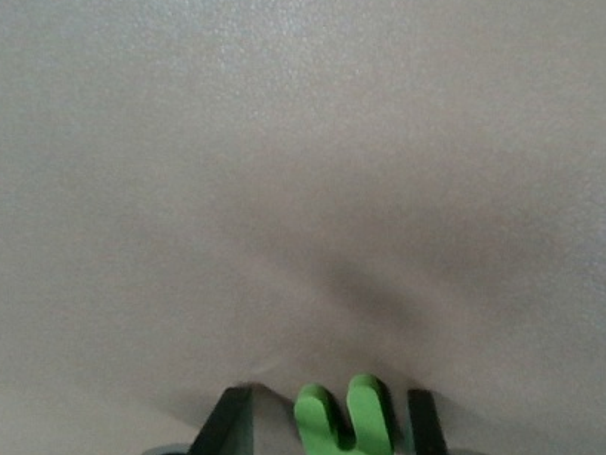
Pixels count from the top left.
1. Quick one: depth of the spot at pixel (206, 414), in centimeters?
16.6 centimetres
2. Distance from the spot at pixel (114, 82) to the spot at pixel (233, 110), in centimeters?
3.1 centimetres
3. camera to the spot at pixel (583, 354) distance pls
[centimeters]
14.6 centimetres
4. What's the depth of the spot at pixel (18, 20) in this frame, in centimeters?
15.2 centimetres
5. Find the distance between the spot at pixel (583, 354) and the spot at pixel (470, 437). [centimeters]
3.8 centimetres
6. Find the depth of the spot at pixel (233, 110). [centimeters]
14.8 centimetres
